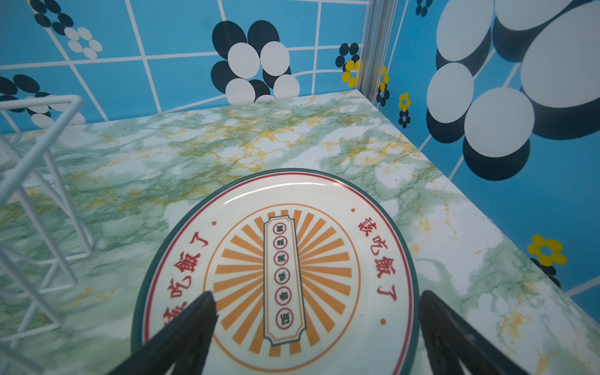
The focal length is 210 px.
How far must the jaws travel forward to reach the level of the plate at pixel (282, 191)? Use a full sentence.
The forward offset of the plate from the gripper's fingertips along the gripper's axis is 115 millimetres.
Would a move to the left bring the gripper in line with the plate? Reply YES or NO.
YES
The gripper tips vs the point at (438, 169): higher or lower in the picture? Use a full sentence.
In the picture, the gripper tips appear lower than the point at (438, 169).
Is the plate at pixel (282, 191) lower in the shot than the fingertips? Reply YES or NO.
NO.
